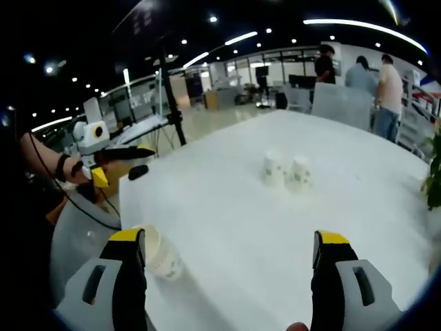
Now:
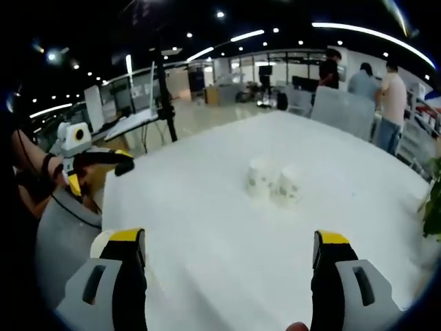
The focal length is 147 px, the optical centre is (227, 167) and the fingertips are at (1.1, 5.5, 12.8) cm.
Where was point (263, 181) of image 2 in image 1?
[278, 170]
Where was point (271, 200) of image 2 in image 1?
[286, 187]
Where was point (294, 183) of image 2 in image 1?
[307, 169]
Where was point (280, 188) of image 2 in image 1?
[295, 175]
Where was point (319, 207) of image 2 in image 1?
[329, 192]
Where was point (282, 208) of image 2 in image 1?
[296, 194]
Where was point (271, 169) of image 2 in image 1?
[283, 160]
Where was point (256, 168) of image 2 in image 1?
[272, 159]
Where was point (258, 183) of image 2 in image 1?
[274, 172]
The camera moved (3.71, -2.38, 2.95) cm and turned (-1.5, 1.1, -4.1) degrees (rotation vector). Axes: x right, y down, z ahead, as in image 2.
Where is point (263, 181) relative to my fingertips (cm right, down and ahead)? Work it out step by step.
In image 1: (278, 170)
Lens distortion: too large to triangulate
Depth by eye ≈ 30.5 cm
Right of the camera ≈ 7.6 cm
Down from the camera ≈ 3.0 cm
Offset = (right, down, depth) - fingertips = (7.6, 3.0, 30.5) - (1.1, 5.5, 12.8) = (6.5, -2.5, 17.7) cm
Would the fingertips close on that exact spot? no
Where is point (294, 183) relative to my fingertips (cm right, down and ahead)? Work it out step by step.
In image 1: (307, 169)
Lens distortion: too large to triangulate
Depth by eye ≈ 26.6 cm
Right of the camera ≈ 13.1 cm
Down from the camera ≈ 3.2 cm
Offset = (right, down, depth) - fingertips = (13.1, 3.2, 26.6) - (1.1, 5.5, 12.8) = (12.0, -2.3, 13.8) cm
Would the fingertips close on that exact spot? no
